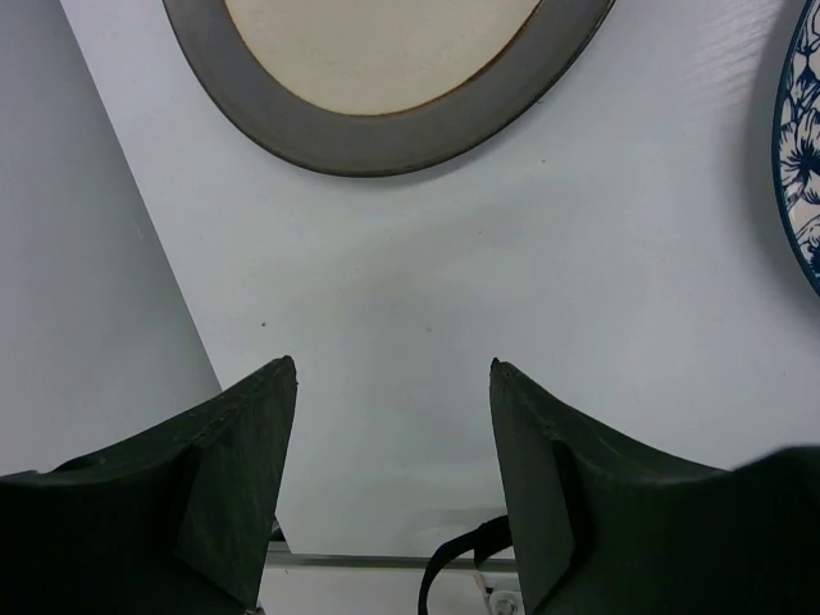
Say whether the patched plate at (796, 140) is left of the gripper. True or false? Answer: False.
